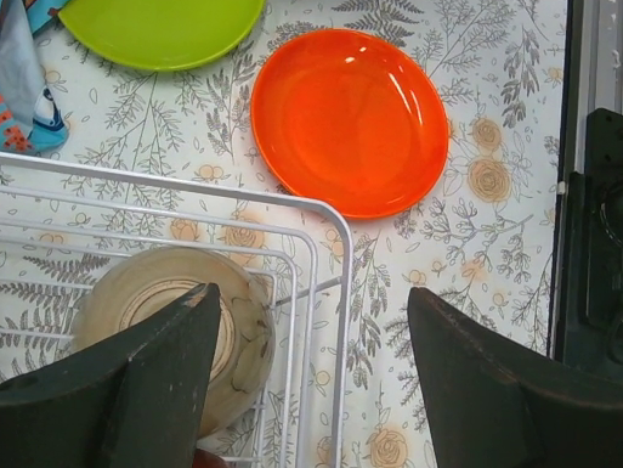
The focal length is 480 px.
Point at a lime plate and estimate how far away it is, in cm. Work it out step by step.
Location: (171, 6)
Edges: (64, 6), (262, 6)
Size in pixels = 262 - 64 = 198 px
True size ≈ 13.6 cm
Depth = focal length * true size / size in pixels = 480 * 13.6 / 198 = 33.0 cm
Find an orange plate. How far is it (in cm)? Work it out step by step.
Location: (349, 122)
Edges: (256, 80), (444, 163)
Size in pixels = sqrt((444 - 256)^2 + (163 - 80)^2) = 206 px
True size ≈ 15.1 cm
Depth = focal length * true size / size in pixels = 480 * 15.1 / 206 = 35.2 cm
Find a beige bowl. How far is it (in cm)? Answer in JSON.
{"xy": [158, 276], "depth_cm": 23.3}
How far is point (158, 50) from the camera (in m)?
0.339
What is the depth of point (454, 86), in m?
0.400
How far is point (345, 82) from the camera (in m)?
0.370
